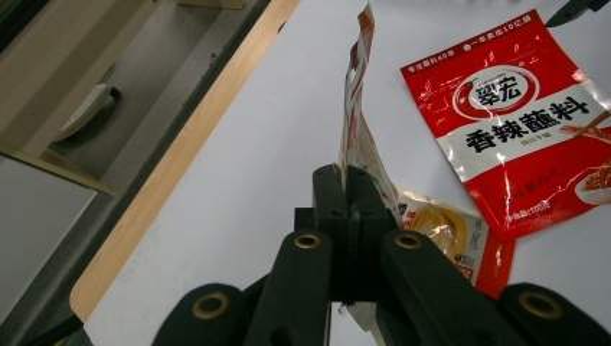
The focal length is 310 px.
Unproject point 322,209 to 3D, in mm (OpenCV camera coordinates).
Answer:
(4, 10, 83)

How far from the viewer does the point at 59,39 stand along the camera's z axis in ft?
3.61

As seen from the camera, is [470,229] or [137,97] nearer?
[470,229]

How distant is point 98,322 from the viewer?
0.40m

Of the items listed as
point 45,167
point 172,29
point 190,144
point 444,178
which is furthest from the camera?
point 172,29

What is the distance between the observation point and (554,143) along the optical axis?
0.29m

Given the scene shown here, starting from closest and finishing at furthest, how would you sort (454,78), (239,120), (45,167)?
1. (454,78)
2. (239,120)
3. (45,167)

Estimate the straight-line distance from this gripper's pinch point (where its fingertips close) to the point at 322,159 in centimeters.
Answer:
27.1

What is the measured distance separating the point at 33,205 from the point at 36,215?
0.04 meters

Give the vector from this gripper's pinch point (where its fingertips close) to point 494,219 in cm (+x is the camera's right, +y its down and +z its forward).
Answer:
(16.0, 3.4, 16.5)

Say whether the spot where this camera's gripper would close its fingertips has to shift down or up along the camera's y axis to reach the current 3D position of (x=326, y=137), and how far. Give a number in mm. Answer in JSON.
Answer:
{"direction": "up", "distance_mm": 52}

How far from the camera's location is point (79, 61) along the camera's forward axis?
1.17 m

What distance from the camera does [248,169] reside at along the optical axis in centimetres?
41.7

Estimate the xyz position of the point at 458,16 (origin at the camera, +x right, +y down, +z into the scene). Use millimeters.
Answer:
(198, -202, 401)

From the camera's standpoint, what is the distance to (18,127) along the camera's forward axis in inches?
43.01

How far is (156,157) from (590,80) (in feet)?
4.78

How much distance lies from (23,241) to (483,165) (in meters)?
1.54

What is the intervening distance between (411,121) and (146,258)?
0.38m

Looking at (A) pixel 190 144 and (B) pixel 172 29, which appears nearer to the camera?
(A) pixel 190 144

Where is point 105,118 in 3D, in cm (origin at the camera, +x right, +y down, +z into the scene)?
(-107.5, -29.1, 166.8)

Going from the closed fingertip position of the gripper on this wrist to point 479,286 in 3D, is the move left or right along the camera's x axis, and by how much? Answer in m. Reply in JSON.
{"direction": "right", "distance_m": 0.135}

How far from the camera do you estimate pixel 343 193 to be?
0.307 feet

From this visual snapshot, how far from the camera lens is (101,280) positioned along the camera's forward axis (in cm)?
44.6

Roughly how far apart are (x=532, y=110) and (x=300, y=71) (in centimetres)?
29.1

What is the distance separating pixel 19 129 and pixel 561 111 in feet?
4.90

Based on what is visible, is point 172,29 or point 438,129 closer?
point 438,129

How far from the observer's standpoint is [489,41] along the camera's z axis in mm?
356
